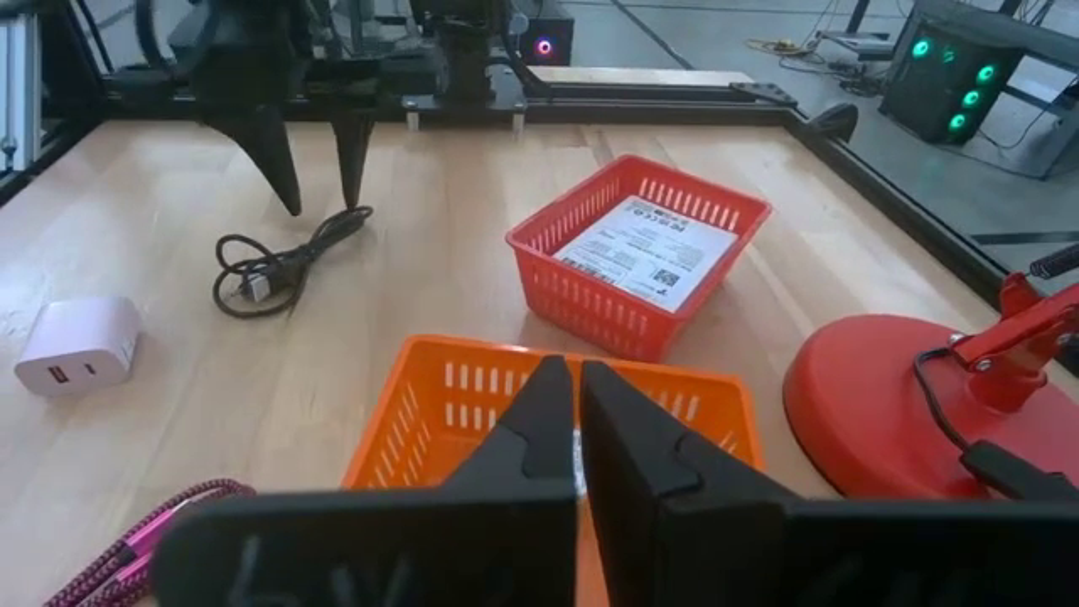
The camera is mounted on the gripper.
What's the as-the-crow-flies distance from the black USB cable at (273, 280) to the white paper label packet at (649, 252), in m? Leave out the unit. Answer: 0.242
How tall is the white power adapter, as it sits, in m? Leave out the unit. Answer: 0.027
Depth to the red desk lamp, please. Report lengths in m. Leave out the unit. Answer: 0.286
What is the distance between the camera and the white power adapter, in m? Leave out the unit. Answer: 0.273
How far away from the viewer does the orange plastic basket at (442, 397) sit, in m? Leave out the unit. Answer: 0.266
